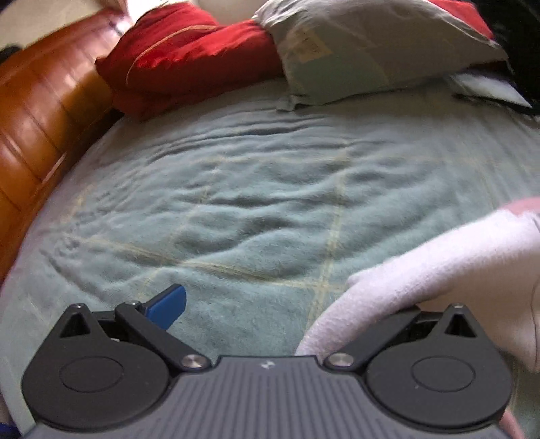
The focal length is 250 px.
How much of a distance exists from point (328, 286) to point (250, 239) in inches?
3.25

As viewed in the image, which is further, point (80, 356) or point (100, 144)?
point (100, 144)

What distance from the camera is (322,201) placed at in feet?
0.75

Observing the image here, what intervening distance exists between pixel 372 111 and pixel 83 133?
0.92 metres

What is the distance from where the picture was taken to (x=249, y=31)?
1.703 ft

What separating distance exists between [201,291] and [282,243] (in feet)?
0.26

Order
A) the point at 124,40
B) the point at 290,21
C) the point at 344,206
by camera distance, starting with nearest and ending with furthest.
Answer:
the point at 344,206
the point at 290,21
the point at 124,40

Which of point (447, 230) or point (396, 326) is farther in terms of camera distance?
point (447, 230)

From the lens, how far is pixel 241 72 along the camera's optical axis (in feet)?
1.60

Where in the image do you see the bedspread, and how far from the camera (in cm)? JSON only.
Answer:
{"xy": [253, 202], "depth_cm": 25.4}

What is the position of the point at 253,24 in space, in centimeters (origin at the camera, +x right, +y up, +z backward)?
(-4.4, 62.2, -58.2)

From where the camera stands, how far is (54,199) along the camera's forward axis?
540 millimetres

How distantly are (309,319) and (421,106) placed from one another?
1.097 ft

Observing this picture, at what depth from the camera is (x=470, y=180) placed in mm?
188

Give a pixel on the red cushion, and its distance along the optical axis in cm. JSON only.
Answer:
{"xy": [189, 64], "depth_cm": 47.9}

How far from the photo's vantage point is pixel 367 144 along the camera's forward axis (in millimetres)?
265

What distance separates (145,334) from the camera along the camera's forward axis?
6.7 cm

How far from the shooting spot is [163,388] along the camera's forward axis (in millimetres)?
44

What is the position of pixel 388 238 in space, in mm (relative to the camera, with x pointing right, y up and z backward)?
(95, -9, -184)

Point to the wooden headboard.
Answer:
(36,134)
